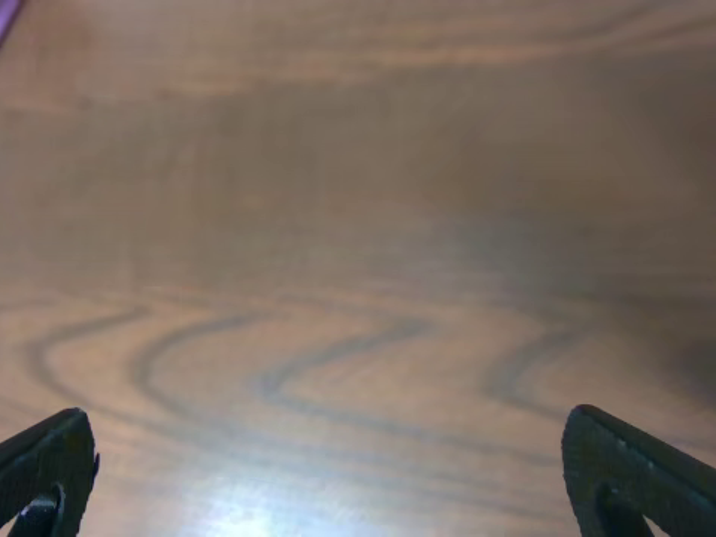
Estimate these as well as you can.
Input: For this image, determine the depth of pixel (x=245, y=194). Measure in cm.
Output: About 34.6 cm
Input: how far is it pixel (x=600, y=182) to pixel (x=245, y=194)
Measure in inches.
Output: About 9.0 in
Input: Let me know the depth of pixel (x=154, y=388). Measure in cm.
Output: About 31.7 cm
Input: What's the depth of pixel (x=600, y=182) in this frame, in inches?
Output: About 11.6 in
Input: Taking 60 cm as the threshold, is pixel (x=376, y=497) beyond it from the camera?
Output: No
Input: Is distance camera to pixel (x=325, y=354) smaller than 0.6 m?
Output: Yes
